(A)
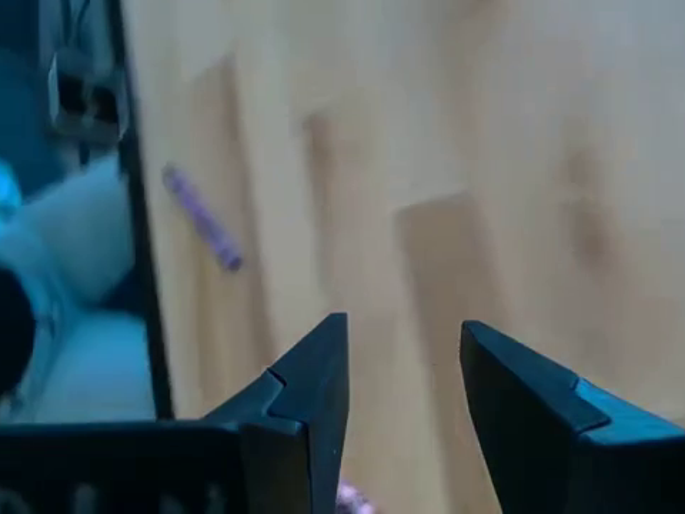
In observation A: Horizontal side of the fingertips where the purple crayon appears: left
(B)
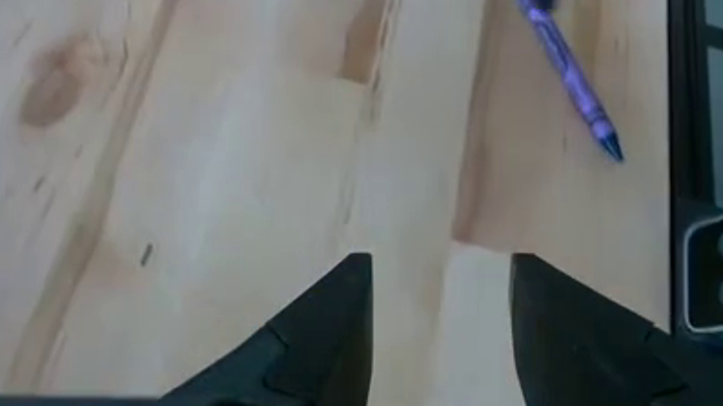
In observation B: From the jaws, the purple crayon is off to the right as seen in the photo.
